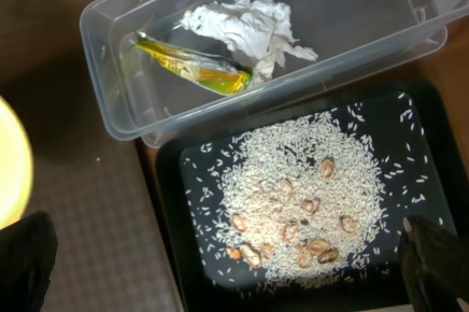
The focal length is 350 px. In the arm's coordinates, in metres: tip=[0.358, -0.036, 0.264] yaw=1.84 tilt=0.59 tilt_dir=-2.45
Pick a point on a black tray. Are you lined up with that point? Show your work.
Black tray: pixel (210, 294)
Spot straight below the gripper: (293, 178)
Gap right in the image ≈ -0.087 m
Gap up in the image ≈ -0.124 m
Image right, in the arm's axes = (cos(yaw), sin(yaw)) = (cos(1.84), sin(1.84)) = (-0.266, 0.964)
Image up, in the arm's axes = (-sin(yaw), cos(yaw)) = (-0.964, -0.266)
Move = gap right · image right + gap up · image up = -0.087 · (-0.266, 0.964) + (-0.124) · (-0.964, -0.266) = (0.143, -0.051) m
Goal = tip + move = (0.358, -0.036) + (0.143, -0.051) = (0.501, -0.087) m
Distance to move = √(0.143² + (-0.051)²) = 0.152 m
Lined up (within 0.02 m)? 0.152 ≥ 0.02, so no
